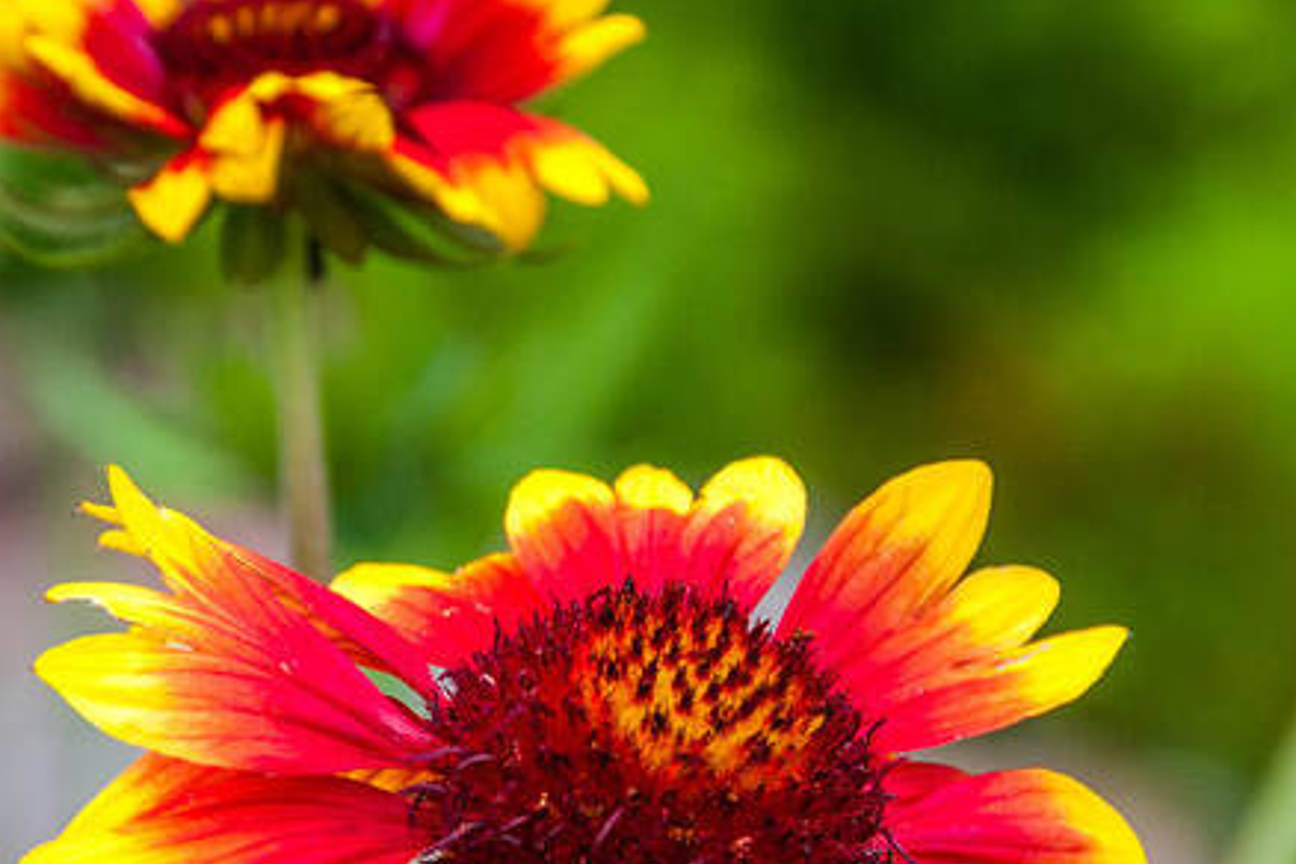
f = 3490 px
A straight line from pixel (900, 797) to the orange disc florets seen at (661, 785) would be 2 centimetres long.
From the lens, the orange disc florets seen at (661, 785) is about 21 centimetres away.
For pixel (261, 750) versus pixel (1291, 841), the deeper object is pixel (1291, 841).
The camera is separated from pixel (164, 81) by 25 centimetres.
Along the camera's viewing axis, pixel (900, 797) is 22 centimetres out.
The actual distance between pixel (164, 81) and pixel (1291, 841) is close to 12 centimetres.
